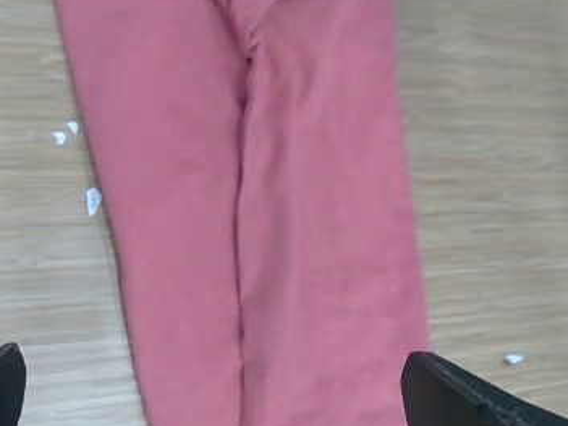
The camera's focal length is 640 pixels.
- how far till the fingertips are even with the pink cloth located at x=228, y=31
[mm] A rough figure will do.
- approximately 304mm
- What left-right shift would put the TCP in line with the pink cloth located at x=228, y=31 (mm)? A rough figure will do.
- right: 3mm
